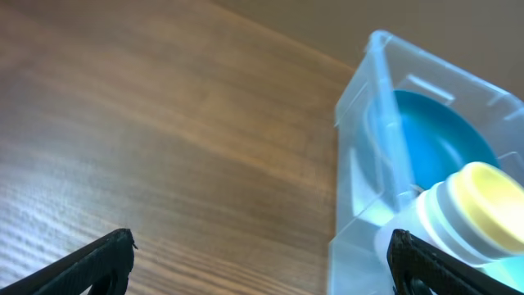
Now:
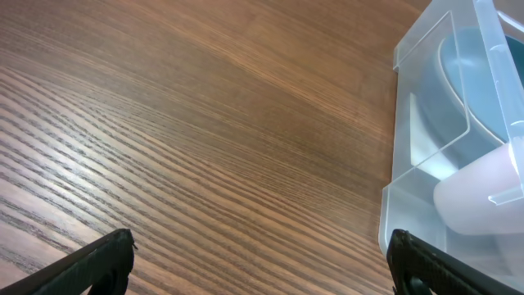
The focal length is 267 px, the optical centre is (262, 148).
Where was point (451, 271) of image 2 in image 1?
on the gripper
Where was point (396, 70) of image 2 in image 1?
[337, 127]
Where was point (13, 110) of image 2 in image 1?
out of view
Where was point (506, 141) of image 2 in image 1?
[400, 207]
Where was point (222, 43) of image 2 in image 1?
[177, 123]
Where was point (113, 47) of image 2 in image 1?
[74, 140]
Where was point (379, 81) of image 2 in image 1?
[322, 139]
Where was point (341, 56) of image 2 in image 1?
[286, 121]
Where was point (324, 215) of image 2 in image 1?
[275, 276]
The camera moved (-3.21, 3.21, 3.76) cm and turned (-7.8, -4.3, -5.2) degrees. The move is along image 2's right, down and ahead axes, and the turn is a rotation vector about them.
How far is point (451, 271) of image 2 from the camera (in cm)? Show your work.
In image 1: it moves with the camera, so can't triangulate
Depth by eye ≈ 6.5 cm
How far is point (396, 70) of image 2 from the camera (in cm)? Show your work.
In image 1: (337, 127)
Lens distortion: small
Without the rotation = (337, 127) rotated by (7.8, 4.3, 5.2) degrees = (364, 97)
Parallax in x = 364 - 396 = -32 px
Pixels from centre = 364 - 262 = 102 px
Depth = (focal length × move right - pixels from centre × move ahead) / parallax = (267 × (-3.21) - 102 × 3.76) / (-32) = (-857.07 - 383.52) / (-32) = -1240.59 / (-32) = 38.8 cm
